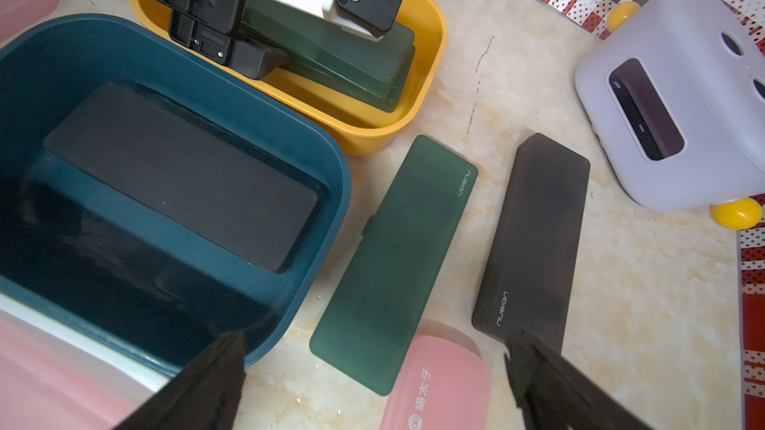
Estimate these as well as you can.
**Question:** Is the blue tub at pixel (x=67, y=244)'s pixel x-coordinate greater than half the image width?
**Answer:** no

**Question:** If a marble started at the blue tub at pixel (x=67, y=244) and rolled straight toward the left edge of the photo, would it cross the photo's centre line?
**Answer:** no

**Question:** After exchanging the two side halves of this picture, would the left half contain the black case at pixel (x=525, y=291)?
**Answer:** yes

